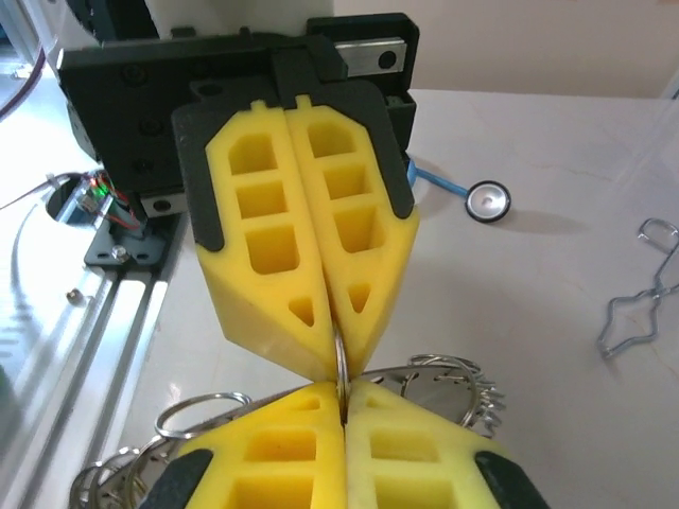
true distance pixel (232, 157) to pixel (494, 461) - 80 mm
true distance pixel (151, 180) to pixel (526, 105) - 608 mm
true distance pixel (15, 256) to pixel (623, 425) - 520 mm
